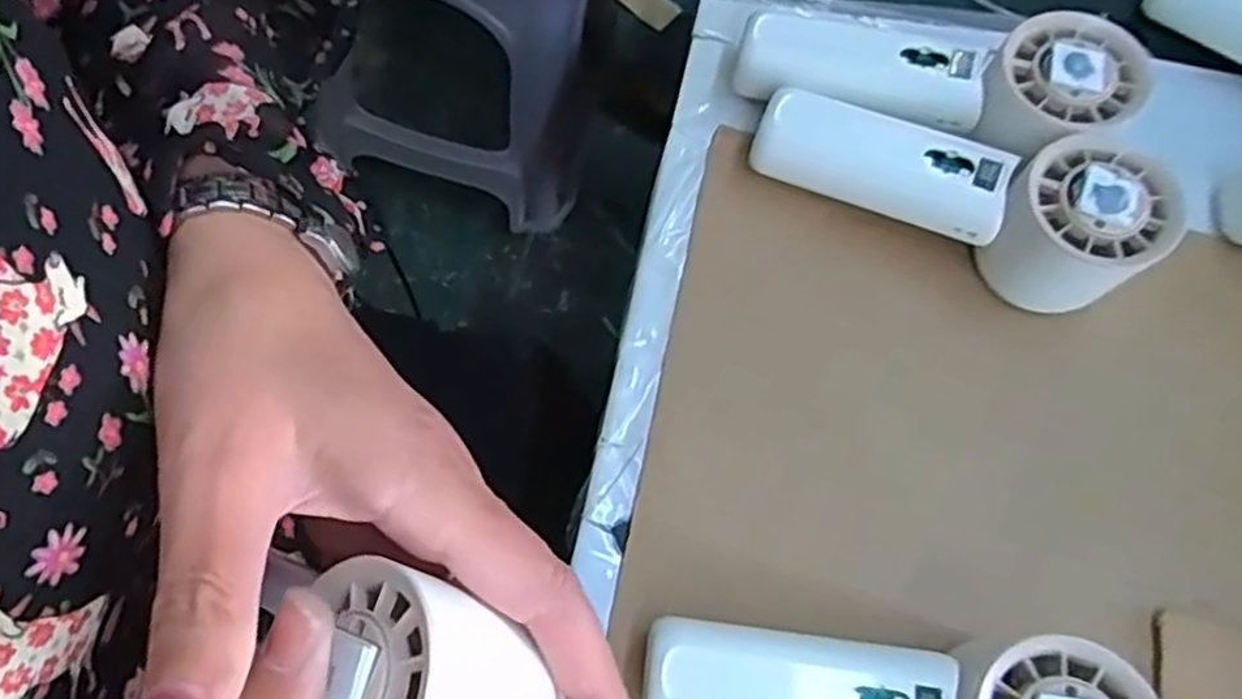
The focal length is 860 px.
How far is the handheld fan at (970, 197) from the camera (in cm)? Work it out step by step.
Opposite edges: (749, 164), (1183, 236)
Physical span ≈ 18.2 cm
Span in pixels = √((1183 - 749)² + (236 - 164)²) = 440 px
Distance from the camera = focal length · physical span / span in pixels = 860 · 18.2 / 440 = 35.6 cm
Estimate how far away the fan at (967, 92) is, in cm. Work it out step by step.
Opposite edges: (733, 82), (1152, 84)
Physical span ≈ 18.0 cm
Span in pixels = √((1152 - 733)² + (84 - 82)²) = 419 px
Distance from the camera = focal length · physical span / span in pixels = 860 · 18.0 / 419 = 36.9 cm
